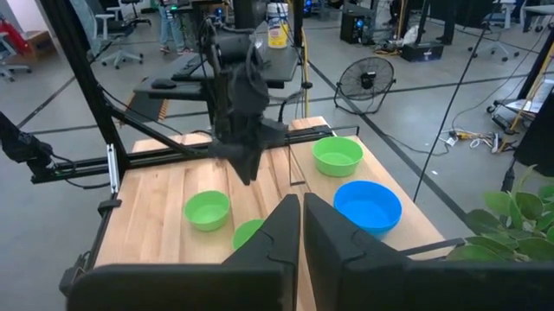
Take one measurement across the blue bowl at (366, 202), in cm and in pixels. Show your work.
Physical span ≈ 11.8 cm
Opposite edges: (342, 186), (397, 223)
Apparent span = √((397 - 342)² + (223 - 186)²) = 66 px
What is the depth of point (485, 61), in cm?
399.9
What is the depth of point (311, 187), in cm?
62.7
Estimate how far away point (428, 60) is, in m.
4.114
